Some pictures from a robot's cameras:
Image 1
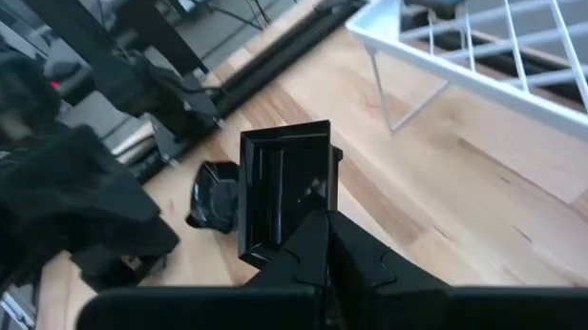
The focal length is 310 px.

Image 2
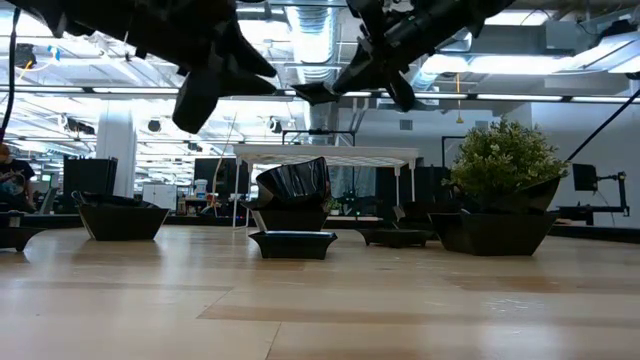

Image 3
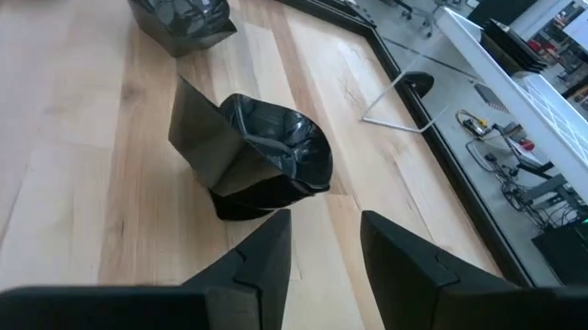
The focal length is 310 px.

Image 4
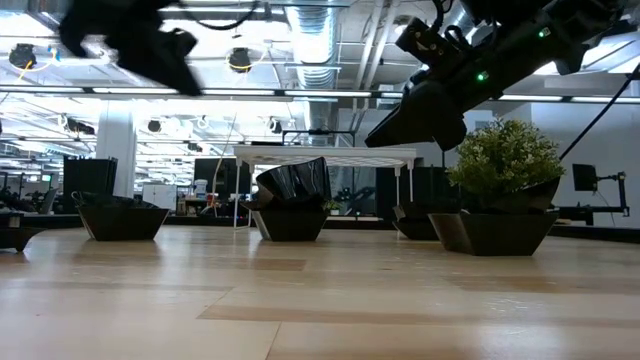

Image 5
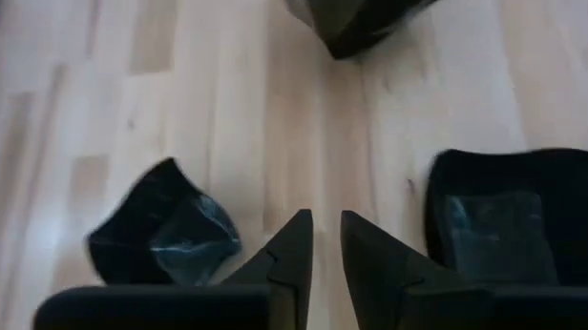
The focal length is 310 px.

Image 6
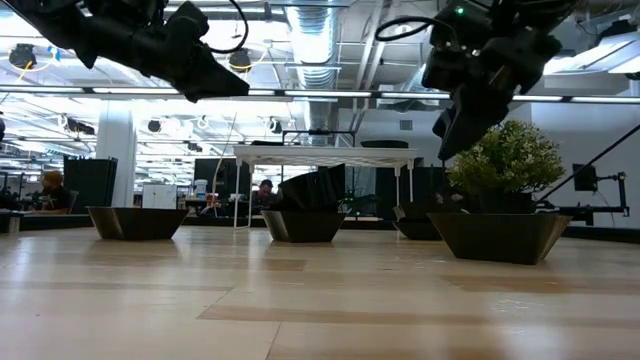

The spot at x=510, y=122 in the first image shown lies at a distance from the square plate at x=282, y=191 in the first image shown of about 29.6 cm.
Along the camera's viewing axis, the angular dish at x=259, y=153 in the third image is 15.9 cm out.
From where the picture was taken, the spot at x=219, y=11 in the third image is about 32.7 cm away.
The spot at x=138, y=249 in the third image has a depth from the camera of 19.2 cm.
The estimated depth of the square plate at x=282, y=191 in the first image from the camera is 15.6 cm.
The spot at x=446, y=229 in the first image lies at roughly 29.3 cm from the camera.
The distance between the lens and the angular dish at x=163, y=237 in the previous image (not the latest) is 22.7 cm.
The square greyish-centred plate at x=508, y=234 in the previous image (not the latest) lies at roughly 15.5 cm from the camera.
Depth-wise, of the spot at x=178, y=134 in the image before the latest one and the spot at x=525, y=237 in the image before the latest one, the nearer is the spot at x=525, y=237 in the image before the latest one.
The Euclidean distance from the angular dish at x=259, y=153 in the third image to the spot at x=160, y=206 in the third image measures 10.0 cm.
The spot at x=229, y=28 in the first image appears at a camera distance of 270.2 cm.
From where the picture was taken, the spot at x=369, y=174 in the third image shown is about 35.3 cm away.
